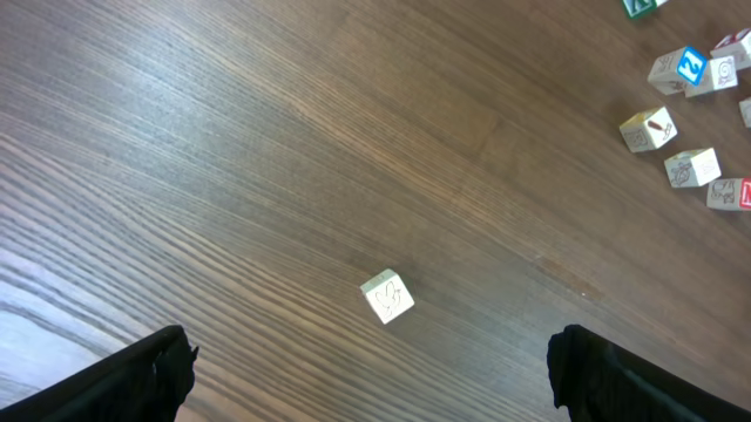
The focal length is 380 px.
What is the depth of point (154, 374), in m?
0.080
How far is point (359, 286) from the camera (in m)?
0.327
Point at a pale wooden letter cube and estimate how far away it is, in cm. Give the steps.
Location: (648, 129)
Opposite edges: (640, 113), (657, 148)
Span in the image = √((657 - 640)² + (148 - 113)²) = 39 px
Real span ≈ 3.9 cm
Distance from the camera = focal length · real span / span in the image = 380 · 3.9 / 39 = 38.0 cm
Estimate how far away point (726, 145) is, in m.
0.415
